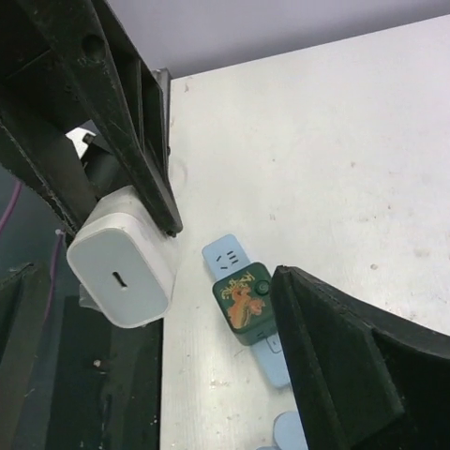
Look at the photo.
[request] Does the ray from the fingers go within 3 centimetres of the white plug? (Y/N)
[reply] Y
